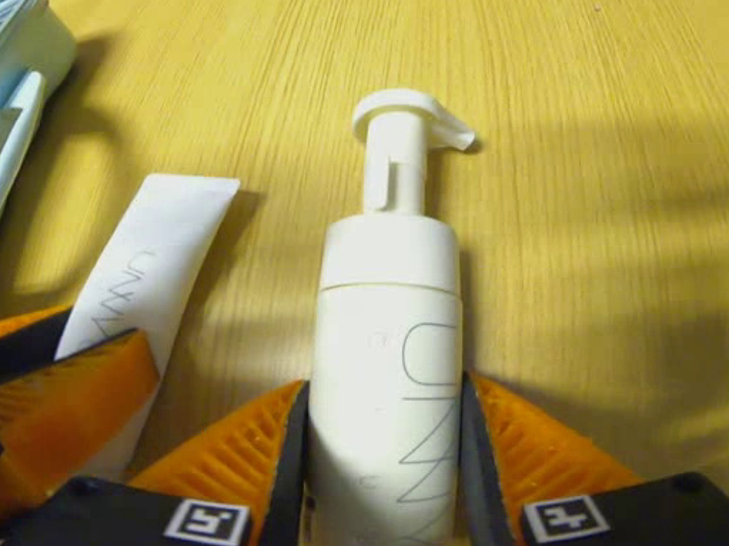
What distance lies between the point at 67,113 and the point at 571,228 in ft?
0.999

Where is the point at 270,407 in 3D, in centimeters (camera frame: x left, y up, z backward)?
(2.9, -4.8, -13.4)

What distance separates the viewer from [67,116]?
0.236 m

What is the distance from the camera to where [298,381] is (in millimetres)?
150

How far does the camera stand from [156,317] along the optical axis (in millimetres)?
163

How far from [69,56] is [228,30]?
126 mm

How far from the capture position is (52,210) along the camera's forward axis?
0.703 ft

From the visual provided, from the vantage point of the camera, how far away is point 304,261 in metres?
0.180

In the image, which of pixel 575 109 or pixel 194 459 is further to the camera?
pixel 575 109

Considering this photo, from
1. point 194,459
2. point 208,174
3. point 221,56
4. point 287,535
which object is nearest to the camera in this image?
point 287,535

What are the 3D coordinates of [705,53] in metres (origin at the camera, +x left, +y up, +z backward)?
(-0.190, 0.128, -0.169)

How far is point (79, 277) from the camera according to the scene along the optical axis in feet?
0.647

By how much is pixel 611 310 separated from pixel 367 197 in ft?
0.335

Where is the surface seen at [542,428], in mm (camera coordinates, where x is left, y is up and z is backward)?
(-48, -51, -113)

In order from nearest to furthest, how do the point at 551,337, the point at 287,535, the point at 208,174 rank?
the point at 287,535, the point at 551,337, the point at 208,174

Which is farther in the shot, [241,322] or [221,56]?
[221,56]

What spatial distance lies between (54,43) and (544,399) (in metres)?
0.355

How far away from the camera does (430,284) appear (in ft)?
0.438

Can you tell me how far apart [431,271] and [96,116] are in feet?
0.767

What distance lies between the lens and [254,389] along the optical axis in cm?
16.8

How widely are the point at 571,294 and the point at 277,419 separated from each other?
0.113 metres

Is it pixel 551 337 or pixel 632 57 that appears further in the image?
pixel 632 57

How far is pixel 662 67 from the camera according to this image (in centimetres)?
17.2
